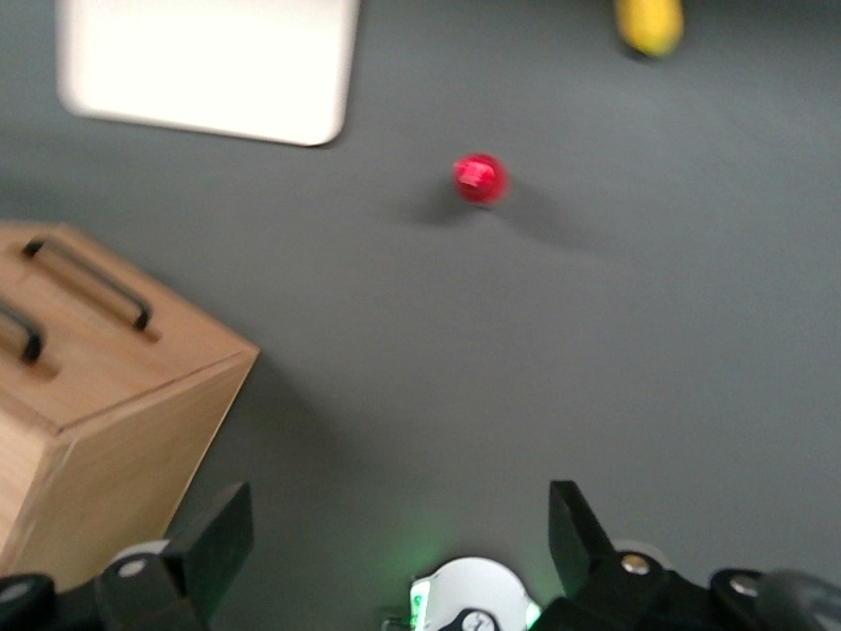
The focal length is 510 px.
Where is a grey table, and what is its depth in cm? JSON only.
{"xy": [591, 370], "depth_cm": 64.6}
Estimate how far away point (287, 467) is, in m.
0.73
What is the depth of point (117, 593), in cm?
9.3
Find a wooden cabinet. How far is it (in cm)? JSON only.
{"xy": [105, 395], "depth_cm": 46.5}
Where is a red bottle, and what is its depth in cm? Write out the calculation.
Location: (478, 176)
Edges: (452, 179), (507, 179)
Size in pixels = 507 - 452 = 55 px
Real size ≈ 6.5 cm
Depth = focal length × real size / size in pixels = 510 × 6.5 / 55 = 60.3 cm
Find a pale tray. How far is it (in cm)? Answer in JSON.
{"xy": [212, 66], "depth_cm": 64.2}
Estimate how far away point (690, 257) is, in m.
0.60
